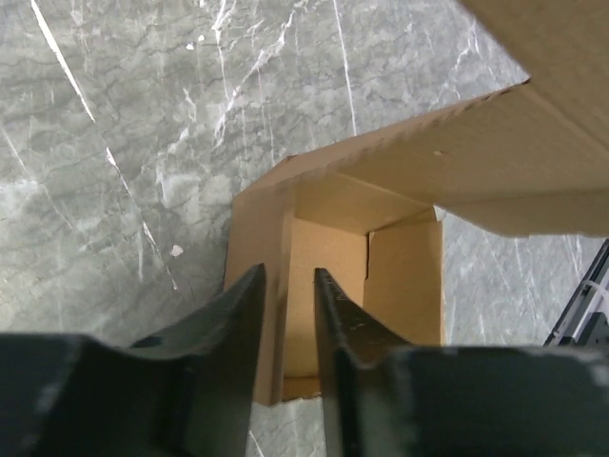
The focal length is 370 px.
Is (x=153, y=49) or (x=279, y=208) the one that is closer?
(x=279, y=208)

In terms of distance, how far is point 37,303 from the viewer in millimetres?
158

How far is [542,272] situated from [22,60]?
0.492 metres

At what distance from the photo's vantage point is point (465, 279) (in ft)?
1.096

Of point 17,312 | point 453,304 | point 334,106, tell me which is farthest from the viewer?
point 453,304

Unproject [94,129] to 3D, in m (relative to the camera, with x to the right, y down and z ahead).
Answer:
(-0.103, -0.050, 0.182)

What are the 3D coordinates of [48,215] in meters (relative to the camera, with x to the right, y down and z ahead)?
(-0.114, -0.007, 0.165)

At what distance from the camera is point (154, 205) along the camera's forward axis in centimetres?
19.2

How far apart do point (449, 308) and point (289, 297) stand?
6.35 inches

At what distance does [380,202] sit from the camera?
22.1 centimetres

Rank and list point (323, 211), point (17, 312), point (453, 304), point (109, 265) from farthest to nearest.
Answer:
point (453, 304) > point (323, 211) > point (109, 265) > point (17, 312)

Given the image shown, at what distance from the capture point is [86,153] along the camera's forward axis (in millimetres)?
178

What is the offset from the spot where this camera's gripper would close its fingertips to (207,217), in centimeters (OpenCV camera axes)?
(-4.7, -2.5, 5.8)

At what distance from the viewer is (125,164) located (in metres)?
0.187

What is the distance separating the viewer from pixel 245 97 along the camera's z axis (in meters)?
0.235

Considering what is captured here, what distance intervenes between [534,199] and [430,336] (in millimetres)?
92

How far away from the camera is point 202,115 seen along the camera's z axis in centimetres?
21.6

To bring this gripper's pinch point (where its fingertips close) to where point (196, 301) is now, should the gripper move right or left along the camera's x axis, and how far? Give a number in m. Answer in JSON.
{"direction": "left", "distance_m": 0.050}

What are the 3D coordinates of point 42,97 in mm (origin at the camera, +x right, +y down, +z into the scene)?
(-122, -62, 172)

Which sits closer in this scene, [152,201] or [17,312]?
[17,312]

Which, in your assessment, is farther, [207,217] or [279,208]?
[207,217]

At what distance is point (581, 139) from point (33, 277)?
0.211m

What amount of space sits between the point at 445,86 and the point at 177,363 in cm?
39.2

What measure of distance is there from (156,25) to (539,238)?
439mm

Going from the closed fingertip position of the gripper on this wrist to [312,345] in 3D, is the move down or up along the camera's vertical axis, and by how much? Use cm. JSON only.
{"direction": "down", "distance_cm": 5.3}

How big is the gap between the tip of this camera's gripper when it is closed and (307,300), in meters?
0.089

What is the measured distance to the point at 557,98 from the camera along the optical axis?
9.1 cm
